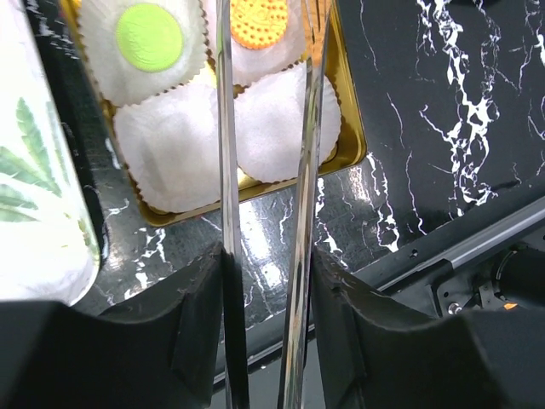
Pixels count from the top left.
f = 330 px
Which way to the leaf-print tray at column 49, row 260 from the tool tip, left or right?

left

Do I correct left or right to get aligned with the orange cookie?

left

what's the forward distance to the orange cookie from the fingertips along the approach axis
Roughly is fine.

18 cm

